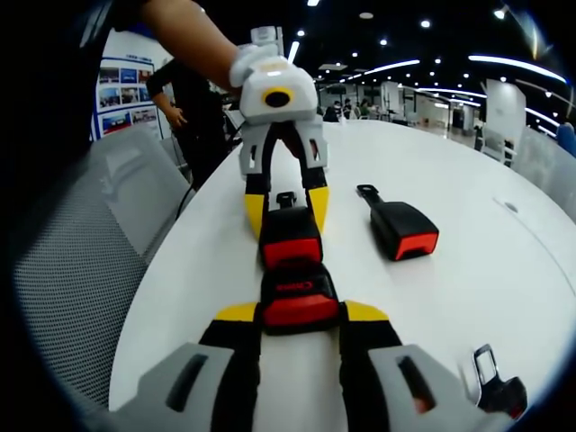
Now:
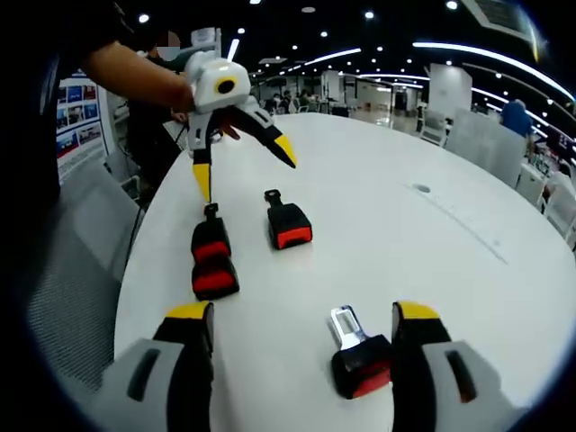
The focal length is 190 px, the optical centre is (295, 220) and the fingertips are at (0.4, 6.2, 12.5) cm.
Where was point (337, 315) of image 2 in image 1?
[476, 356]
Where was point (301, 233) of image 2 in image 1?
[425, 241]
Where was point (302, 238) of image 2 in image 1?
[424, 248]
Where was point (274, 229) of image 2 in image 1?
[394, 232]
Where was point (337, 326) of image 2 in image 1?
[475, 369]
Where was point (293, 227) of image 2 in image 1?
[418, 231]
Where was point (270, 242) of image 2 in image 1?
[378, 248]
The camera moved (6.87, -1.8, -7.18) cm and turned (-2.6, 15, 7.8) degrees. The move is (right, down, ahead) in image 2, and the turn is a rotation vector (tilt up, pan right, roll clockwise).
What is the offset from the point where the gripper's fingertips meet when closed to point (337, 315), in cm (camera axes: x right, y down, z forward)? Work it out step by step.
Match in image 1: (476, 356)
Lens distortion: too large to triangulate
Estimated depth ≈ 16.0 cm
Right of the camera ≈ 4.0 cm
Down from the camera ≈ 9.0 cm
Offset = (right, down, depth) - fingertips = (4.0, 9.0, 16.0) - (0.4, 6.2, 12.5) = (3.6, 2.8, 3.5) cm
If I closed now, would that point be between the fingertips? no
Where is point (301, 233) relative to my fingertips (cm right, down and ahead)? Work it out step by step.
Match in image 1: (425, 241)
Lens distortion: too large to triangulate
Estimated depth ≈ 23.5 cm
Right of the camera = (x - centre x) × depth / focal length = (301 - 295) × 23.5 / 190 = 0.7 cm
Down from the camera = (y - centre y) × depth / focal length = (233 - 220) × 23.5 / 190 = 1.6 cm
Offset = (right, down, depth) - fingertips = (0.7, 1.6, 23.5) - (0.4, 6.2, 12.5) = (0.3, -4.6, 11.0) cm
If I closed now, would that point be between the fingertips? no
